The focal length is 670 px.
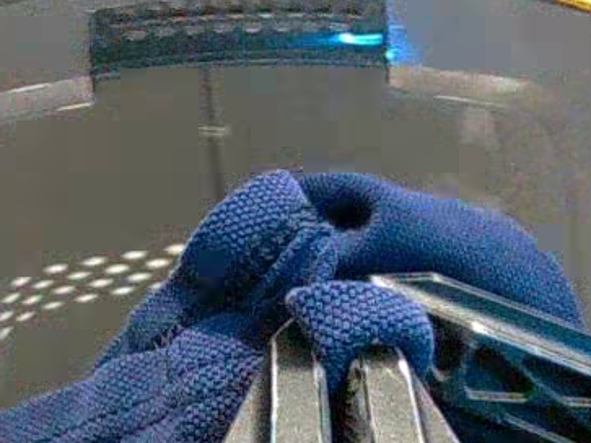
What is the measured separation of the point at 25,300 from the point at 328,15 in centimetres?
21.9

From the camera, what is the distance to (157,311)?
4.65 inches

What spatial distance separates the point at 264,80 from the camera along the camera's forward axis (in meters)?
0.351

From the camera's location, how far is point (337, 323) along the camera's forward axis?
0.277 ft

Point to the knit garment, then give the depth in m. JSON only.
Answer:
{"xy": [277, 267], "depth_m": 0.106}

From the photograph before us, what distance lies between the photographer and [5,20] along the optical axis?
1.152 ft

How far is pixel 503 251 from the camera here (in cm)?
12.3

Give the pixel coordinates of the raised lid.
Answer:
[227, 183]

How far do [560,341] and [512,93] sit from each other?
279mm

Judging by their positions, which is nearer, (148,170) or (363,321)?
(363,321)

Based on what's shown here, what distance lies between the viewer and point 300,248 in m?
0.106

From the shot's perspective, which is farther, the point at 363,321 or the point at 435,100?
the point at 435,100

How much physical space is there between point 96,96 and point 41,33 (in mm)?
44

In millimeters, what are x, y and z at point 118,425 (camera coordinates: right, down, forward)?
(-29, 34, 107)

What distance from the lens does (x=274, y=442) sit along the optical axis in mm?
72

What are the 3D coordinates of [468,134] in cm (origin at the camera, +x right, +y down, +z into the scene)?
(9.3, -4.7, 36.2)

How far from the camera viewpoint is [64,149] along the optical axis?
1.157 feet
